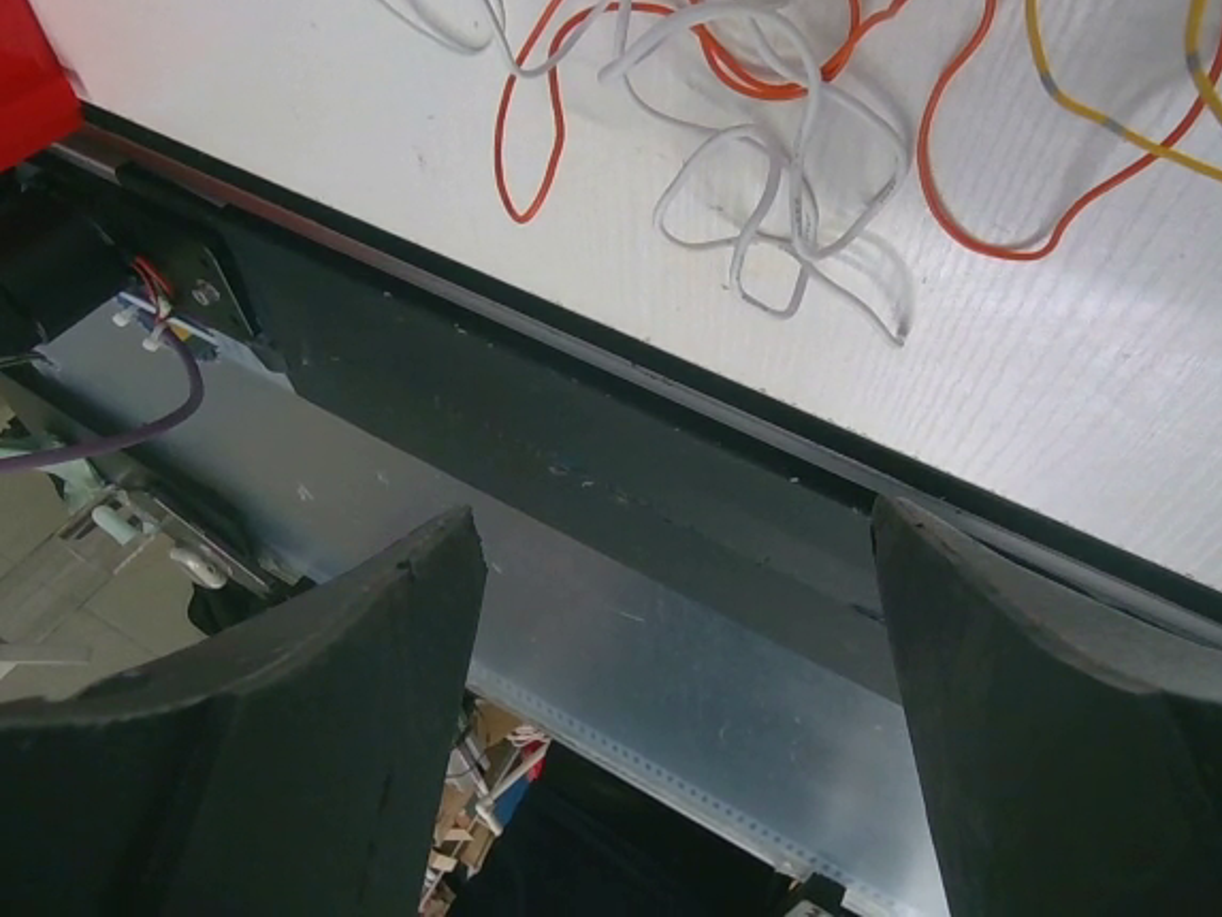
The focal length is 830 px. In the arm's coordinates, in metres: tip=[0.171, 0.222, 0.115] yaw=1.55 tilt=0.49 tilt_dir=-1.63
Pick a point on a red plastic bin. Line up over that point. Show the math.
Red plastic bin: at (39, 111)
Going straight down, the gripper lands at: (876, 208)
Gap right in the image: about -0.352 m
Gap up in the image: about -0.053 m (measured in the arm's xy plane; from this camera angle, the point appears above the landing spot)
Image right, in the arm's axes = (cos(yaw), sin(yaw)) = (cos(1.55), sin(1.55)) = (0.021, 1.000)
Image up, in the arm's axes = (-sin(yaw), cos(yaw)) = (-1.000, 0.021)
Move = gap right * image right + gap up * image up = -0.352 * (0.021, 1.000) + (-0.053) * (-1.000, 0.021) = (0.046, -0.353) m
New position = tip + move = (0.171, 0.222) + (0.046, -0.353) = (0.217, -0.131) m
Length of the move = sqrt(0.046^2 + (-0.353)^2) = 0.356 m
Lined up already (within 0.02 m)? 0.356 >= 0.02, so no
